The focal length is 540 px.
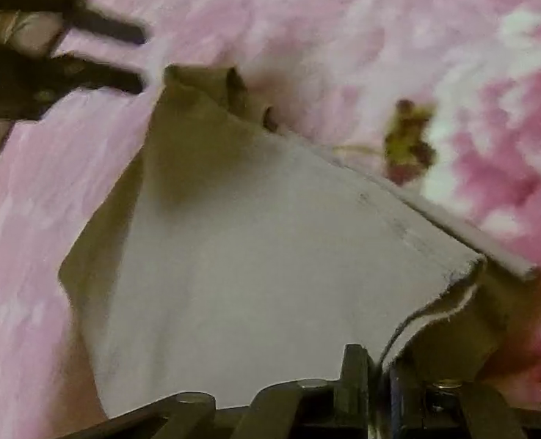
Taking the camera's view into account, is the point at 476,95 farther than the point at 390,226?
Yes

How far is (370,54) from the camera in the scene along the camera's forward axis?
0.293 metres

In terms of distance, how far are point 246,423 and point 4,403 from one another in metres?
0.547

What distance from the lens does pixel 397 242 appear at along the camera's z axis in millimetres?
192

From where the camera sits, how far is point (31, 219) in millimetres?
599

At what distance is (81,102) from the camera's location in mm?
603

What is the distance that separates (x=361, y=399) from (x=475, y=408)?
0.89 inches

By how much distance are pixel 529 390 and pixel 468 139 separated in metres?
0.111

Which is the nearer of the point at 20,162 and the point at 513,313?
the point at 513,313

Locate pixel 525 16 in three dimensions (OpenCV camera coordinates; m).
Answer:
(0.117, -0.098, 0.228)

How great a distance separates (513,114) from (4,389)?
0.554 meters

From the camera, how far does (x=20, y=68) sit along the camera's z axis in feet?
0.888

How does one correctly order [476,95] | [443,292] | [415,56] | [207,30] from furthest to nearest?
[207,30]
[415,56]
[476,95]
[443,292]

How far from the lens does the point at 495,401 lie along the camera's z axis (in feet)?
0.285

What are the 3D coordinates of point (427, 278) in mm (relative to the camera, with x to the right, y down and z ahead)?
(52, 20, 178)

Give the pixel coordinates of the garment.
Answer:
(248,249)

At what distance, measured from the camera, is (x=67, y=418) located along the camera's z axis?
15.93 inches

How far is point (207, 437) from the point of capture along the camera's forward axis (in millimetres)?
82
